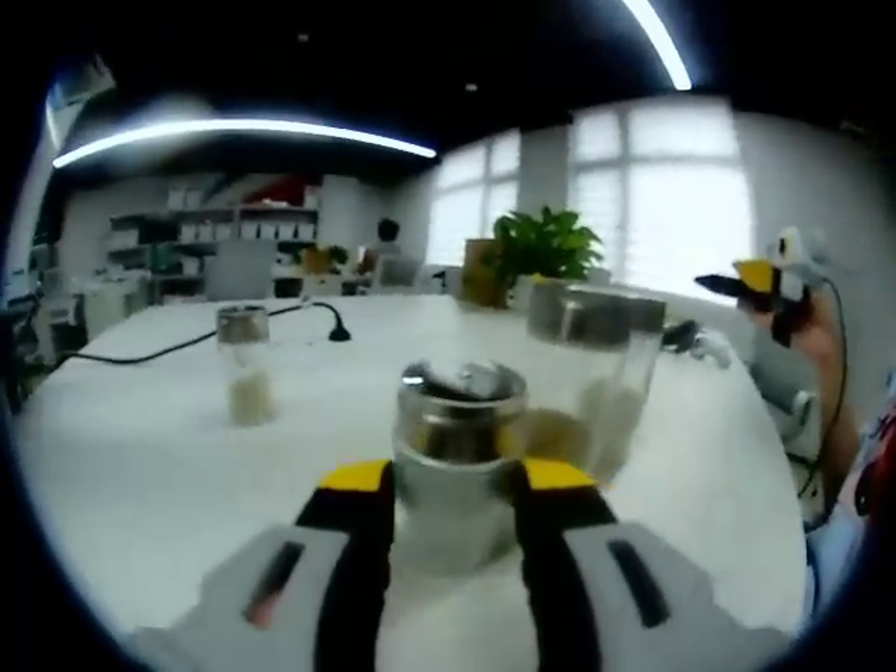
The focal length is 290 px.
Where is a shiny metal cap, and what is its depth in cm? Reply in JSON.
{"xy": [458, 409], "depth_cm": 7.9}
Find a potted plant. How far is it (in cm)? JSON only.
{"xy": [549, 245], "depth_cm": 83.6}
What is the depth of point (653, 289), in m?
1.888
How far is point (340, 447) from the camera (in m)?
0.179
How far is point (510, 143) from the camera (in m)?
2.908
